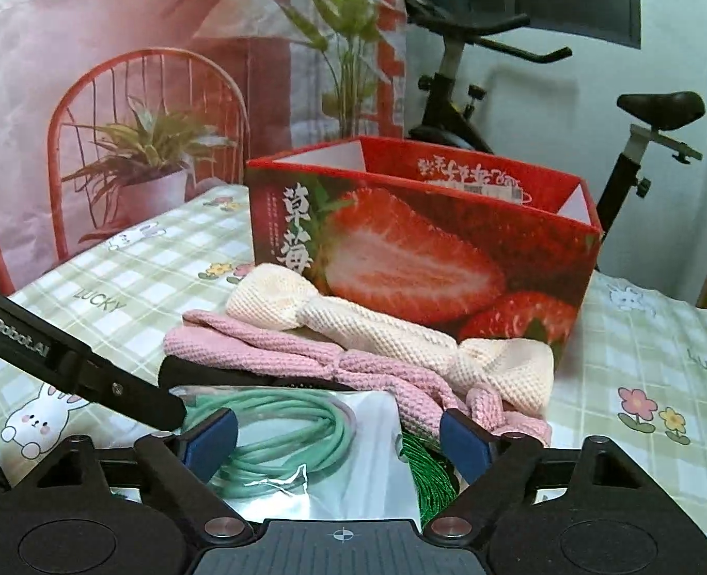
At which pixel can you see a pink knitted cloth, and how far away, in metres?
(279,348), 0.255 metres

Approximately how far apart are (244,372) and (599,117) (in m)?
1.288

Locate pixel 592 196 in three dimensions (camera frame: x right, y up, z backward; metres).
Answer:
(0.787, 0.318, -1.075)

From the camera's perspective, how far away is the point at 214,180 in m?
0.741

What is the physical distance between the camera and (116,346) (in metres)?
0.304

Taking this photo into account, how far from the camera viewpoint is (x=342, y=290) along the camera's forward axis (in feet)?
1.148

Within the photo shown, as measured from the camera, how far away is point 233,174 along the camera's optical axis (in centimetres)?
77.1

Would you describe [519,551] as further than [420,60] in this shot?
No

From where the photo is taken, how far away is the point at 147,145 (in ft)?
1.989

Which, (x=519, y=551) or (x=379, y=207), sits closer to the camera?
(x=519, y=551)

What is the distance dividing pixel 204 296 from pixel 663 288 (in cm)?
132.9

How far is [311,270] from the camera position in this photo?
0.358 metres

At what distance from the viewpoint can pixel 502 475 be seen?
7.0cm

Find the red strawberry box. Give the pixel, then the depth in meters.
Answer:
(424, 241), 0.288 meters

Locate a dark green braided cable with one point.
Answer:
(430, 472)

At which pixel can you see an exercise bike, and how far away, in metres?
(441, 104), 1.073 metres

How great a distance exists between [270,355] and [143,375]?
119 millimetres

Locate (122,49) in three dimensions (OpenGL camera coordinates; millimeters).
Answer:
(-392, 428, -487)

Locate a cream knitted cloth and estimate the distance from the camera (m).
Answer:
[371, 323], 0.277 m

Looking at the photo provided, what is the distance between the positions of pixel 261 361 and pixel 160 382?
0.238ft

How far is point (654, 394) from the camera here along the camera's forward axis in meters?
0.255

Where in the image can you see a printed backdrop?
(151, 117)

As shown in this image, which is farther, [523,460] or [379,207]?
[379,207]
